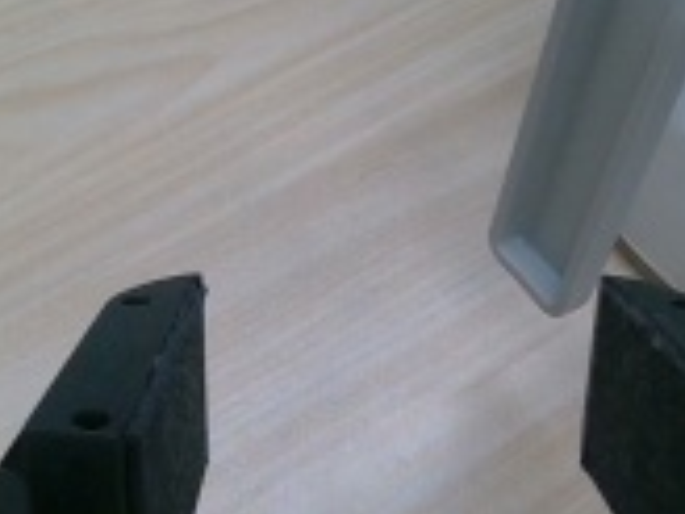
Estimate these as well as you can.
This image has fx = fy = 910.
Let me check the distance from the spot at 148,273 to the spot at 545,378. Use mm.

85

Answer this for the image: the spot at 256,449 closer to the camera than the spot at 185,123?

Yep.

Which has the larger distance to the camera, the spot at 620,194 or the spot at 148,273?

spot at 148,273

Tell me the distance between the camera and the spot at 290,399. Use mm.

173

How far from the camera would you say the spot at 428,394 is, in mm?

174

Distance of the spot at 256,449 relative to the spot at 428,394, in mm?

35

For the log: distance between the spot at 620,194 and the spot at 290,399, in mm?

72

